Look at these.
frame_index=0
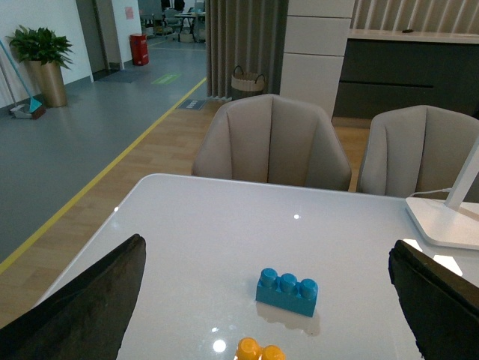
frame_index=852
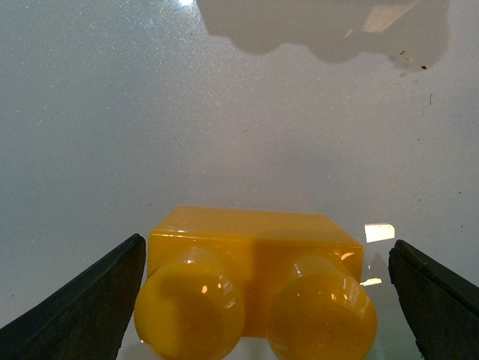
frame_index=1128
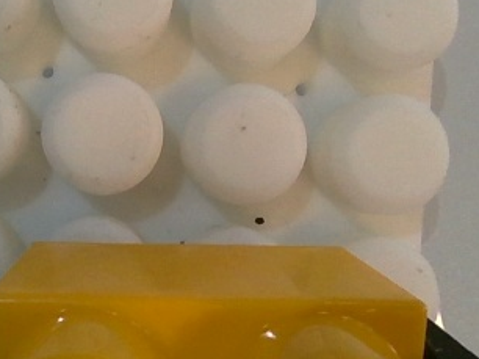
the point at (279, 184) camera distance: 0.135 m
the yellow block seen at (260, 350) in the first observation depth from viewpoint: 0.372 m
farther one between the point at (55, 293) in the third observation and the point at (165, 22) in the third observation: The point at (165, 22) in the third observation
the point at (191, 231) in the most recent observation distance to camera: 0.143 m
